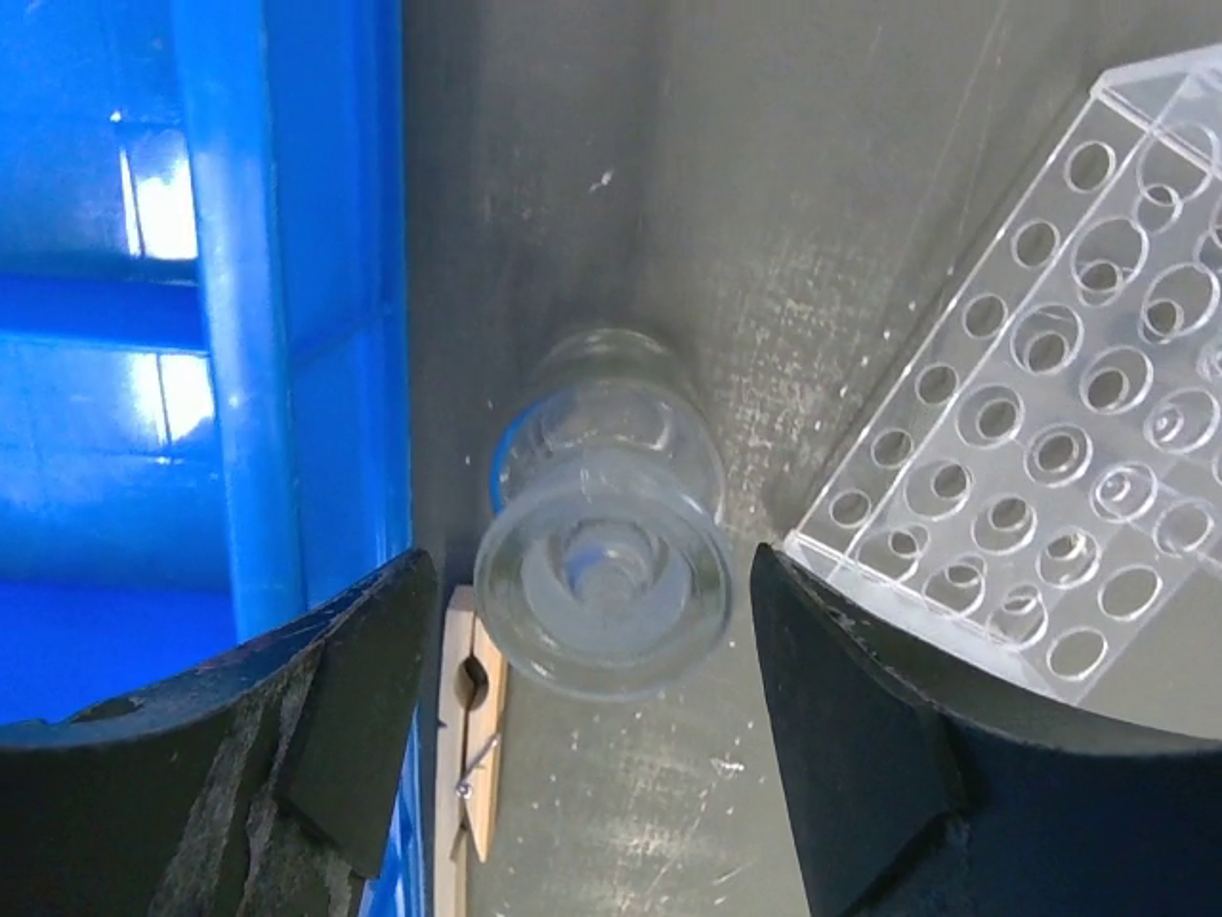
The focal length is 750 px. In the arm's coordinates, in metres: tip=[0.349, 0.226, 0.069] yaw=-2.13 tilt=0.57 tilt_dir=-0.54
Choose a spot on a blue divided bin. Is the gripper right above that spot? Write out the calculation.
Blue divided bin: pixel (214, 300)
Going straight down, the gripper lands at: (592, 566)
Offset right in the picture ≈ -0.052 m
Offset up in the picture ≈ 0.053 m
Picture right, in the arm's axes = (cos(yaw), sin(yaw)) = (cos(-2.13), sin(-2.13)) = (-0.531, -0.848)
Picture up, in the arm's axes = (-sin(yaw), cos(yaw)) = (0.848, -0.531)
Move = offset right * picture right + offset up * picture up = -0.052 * (-0.531, -0.848) + 0.053 * (0.848, -0.531) = (0.073, 0.016) m
Target = tip + move = (0.349, 0.226) + (0.073, 0.016) = (0.422, 0.242) m
Distance to move = sqrt(0.073^2 + 0.016^2) = 0.075 m
Lined up (within 0.02 m)? 0.075 >= 0.02, so no
